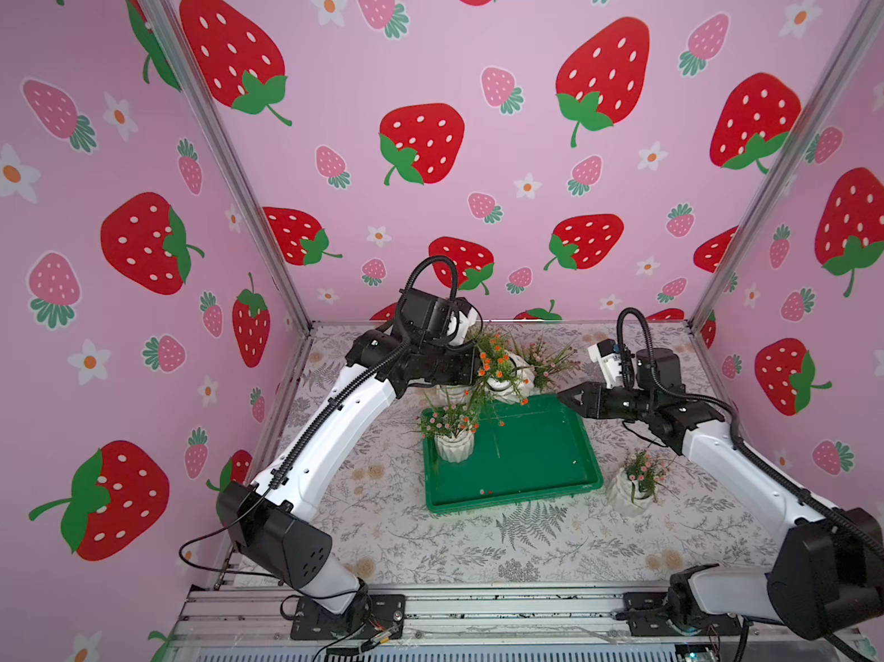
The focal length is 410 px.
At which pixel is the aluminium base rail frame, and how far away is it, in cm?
(591, 618), 76.4 cm
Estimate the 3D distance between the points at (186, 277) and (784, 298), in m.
1.24
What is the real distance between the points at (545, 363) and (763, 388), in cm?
53.1
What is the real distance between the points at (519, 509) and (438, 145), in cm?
80.4
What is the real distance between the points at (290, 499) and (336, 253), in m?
0.82
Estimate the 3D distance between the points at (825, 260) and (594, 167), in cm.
49.6
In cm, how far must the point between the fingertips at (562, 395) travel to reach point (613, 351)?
13.4
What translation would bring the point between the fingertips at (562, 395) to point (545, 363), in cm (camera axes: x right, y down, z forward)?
-1.1, -6.5, 14.1
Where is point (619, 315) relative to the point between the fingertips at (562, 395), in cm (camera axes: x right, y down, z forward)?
7.2, -14.6, -12.0
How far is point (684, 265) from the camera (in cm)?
111.9
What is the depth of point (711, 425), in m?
0.59
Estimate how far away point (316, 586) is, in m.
0.54
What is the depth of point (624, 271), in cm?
114.3
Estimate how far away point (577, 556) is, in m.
0.83
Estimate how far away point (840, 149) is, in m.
0.78
